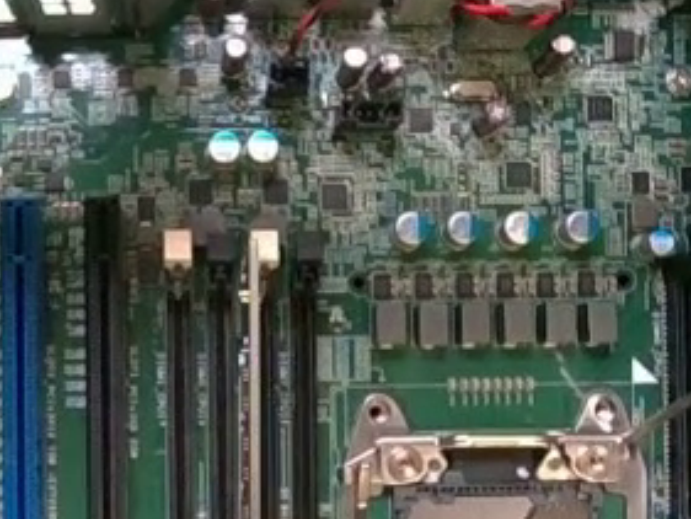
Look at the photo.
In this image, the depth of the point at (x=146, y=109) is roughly 24.6 cm.
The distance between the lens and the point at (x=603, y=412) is 25.4 cm.
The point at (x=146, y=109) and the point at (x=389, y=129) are 6.1 cm apart.
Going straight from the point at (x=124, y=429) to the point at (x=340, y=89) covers 10.1 cm.
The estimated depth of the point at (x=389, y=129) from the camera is 24.9 cm.
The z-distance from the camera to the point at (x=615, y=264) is 25.9 cm.
